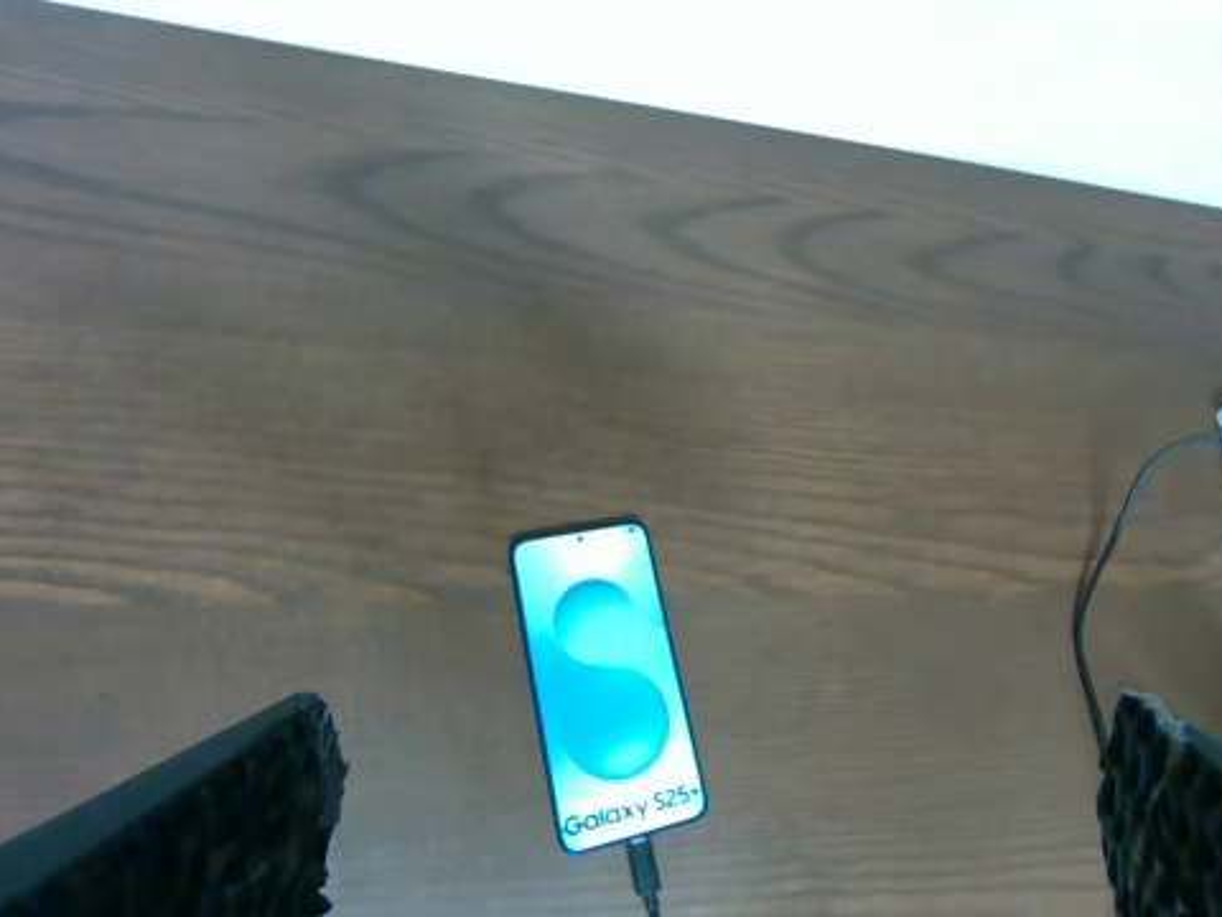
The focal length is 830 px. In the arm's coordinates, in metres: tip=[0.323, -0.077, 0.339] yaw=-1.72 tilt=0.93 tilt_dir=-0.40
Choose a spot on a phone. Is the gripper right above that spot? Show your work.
Phone: at (609, 696)
Where the gripper would land: (502, 816)
Offset right in the picture ≈ 0.046 m
Offset up in the picture ≈ 0.057 m
Picture right, in the arm's axes = (cos(yaw), sin(yaw)) = (cos(-1.72), sin(-1.72)) = (-0.149, -0.989)
Picture up, in the arm's axes = (-sin(yaw), cos(yaw)) = (0.989, -0.149)
Move = offset right × picture right + offset up × picture up = 0.046 × (-0.149, -0.989) + 0.057 × (0.989, -0.149) = (0.050, -0.054) m
New position = tip + move = (0.323, -0.077) + (0.050, -0.054) = (0.373, -0.131) m
Length of the move = √(0.050² + (-0.054)²) = 0.074 m
Lined up (within 0.02 m)? 0.074 ≥ 0.02, so no
